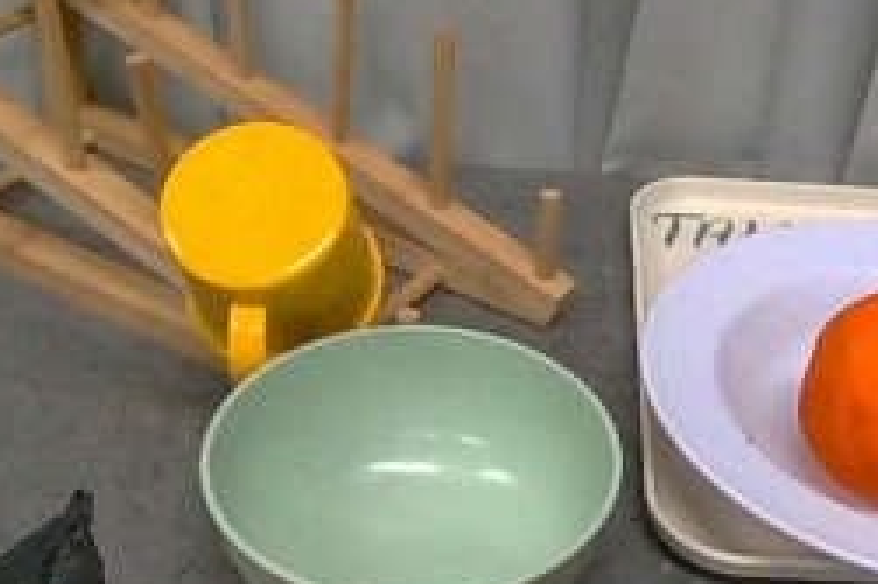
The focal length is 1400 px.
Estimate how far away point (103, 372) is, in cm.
57.4
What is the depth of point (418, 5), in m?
0.69
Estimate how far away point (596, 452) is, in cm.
47.5
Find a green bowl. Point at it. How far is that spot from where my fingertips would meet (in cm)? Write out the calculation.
Where the fingertips would meet: pixel (686, 569), depth ≈ 10.2 cm
Green bowl: pixel (411, 484), depth ≈ 50.8 cm
Ahead = object depth - fingertip depth = 50.8 - 10.2 = 40.6 cm
Right of the fingertips ≈ -5.9 cm
Down from the fingertips ≈ 4.3 cm
Straight-line distance = sqrt(ahead^2 + right^2 + down^2) = sqrt(40.6^2 + (-5.9)^2 + 4.3^2) = 41.3 cm
